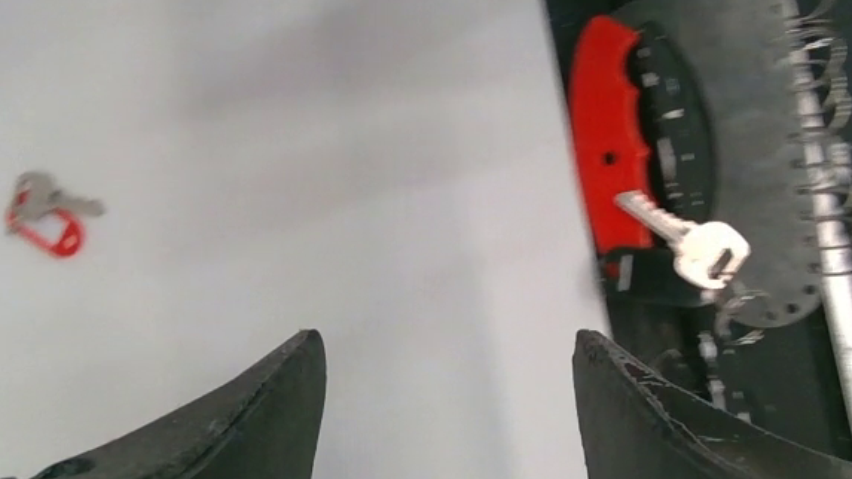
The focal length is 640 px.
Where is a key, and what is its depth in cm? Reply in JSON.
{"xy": [708, 246], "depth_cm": 25.2}
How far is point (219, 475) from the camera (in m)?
0.082
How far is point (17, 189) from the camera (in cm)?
33.4
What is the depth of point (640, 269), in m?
0.261
